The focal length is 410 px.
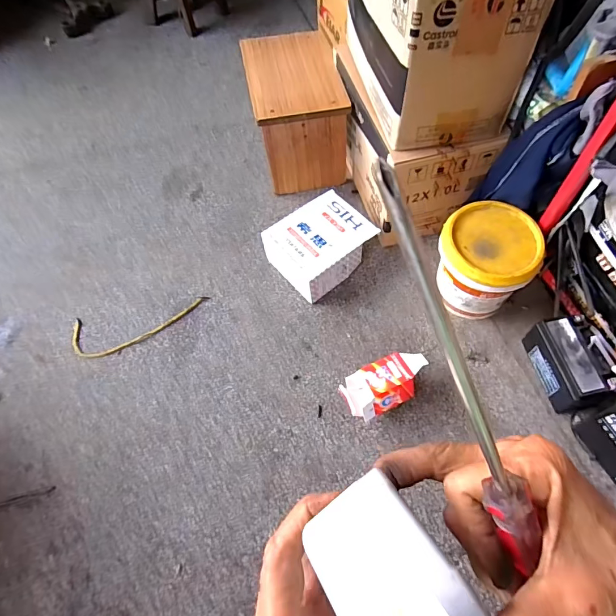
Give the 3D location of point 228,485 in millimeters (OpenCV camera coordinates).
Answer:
(-130, 295, 695)

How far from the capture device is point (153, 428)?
754mm

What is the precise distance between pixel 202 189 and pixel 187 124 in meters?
0.237

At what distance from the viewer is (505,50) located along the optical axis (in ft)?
1.918

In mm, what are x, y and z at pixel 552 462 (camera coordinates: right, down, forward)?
(111, 70, 178)

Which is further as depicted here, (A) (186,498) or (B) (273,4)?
(B) (273,4)

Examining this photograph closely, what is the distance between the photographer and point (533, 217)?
71.7 centimetres

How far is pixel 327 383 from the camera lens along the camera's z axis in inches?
30.21

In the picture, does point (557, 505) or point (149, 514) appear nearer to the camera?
point (557, 505)

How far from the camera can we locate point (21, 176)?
1086 millimetres

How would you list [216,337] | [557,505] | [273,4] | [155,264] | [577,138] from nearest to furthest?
[557,505], [577,138], [216,337], [155,264], [273,4]

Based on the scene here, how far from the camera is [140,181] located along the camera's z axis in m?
1.053

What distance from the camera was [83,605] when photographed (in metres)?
0.631

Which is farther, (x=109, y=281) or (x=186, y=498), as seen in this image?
(x=109, y=281)

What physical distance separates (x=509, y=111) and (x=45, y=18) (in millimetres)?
1619

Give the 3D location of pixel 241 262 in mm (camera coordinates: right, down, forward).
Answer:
(-142, -101, 914)

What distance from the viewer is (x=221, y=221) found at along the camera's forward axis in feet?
3.199

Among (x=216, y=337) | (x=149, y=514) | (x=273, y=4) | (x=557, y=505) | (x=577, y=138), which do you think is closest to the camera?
(x=557, y=505)

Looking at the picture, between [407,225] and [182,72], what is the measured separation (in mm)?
875

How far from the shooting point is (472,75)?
2.017ft

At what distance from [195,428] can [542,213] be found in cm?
72.9

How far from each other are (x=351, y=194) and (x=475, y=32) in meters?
0.473

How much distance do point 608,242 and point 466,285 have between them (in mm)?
237
